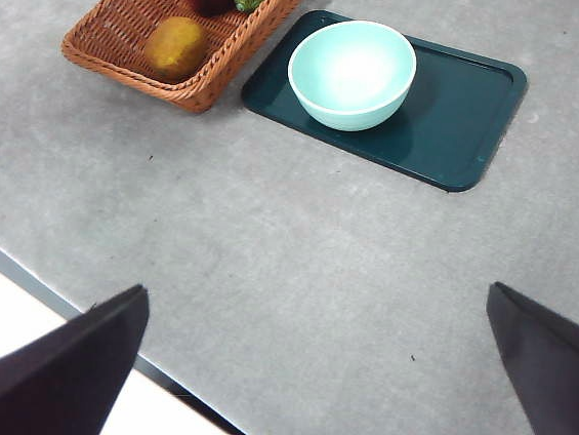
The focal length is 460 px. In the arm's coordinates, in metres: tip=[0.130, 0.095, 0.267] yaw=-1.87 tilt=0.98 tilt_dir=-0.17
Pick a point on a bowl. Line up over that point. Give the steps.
Bowl: at (354, 75)
Spot straight below the gripper: (380, 427)
Error right in the image ≈ -0.003 m
Error up in the image ≈ 0.326 m
Image right, in the arm's axes = (cos(yaw), sin(yaw)) = (cos(-1.87), sin(-1.87)) = (-0.295, -0.956)
Image up, in the arm's axes = (-sin(yaw), cos(yaw)) = (0.956, -0.295)
Move = error right * image right + error up * image up = -0.003 * (-0.295, -0.956) + 0.326 * (0.956, -0.295) = (0.313, -0.093) m
Goal = tip + move = (0.130, 0.095) + (0.313, -0.093) = (0.443, 0.002) m
Length of the move = sqrt(0.313^2 + (-0.093)^2) = 0.327 m
Lined up before the move (within 0.02 m)? 0.327 >= 0.02, so no
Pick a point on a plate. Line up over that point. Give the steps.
Plate: at (472, 107)
Spot straight below the gripper: (380, 427)
Error right in the image ≈ 0.112 m
Error up in the image ≈ 0.282 m
Image right, in the arm's axes = (cos(yaw), sin(yaw)) = (cos(-1.87), sin(-1.87)) = (-0.295, -0.956)
Image up, in the arm's axes = (-sin(yaw), cos(yaw)) = (0.956, -0.295)
Move = error right * image right + error up * image up = 0.112 * (-0.295, -0.956) + 0.282 * (0.956, -0.295) = (0.237, -0.190) m
Goal = tip + move = (0.130, 0.095) + (0.237, -0.190) = (0.367, -0.095) m
Length of the move = sqrt(0.237^2 + (-0.190)^2) = 0.304 m
Lined up before the move (within 0.02 m)? 0.304 >= 0.02, so no
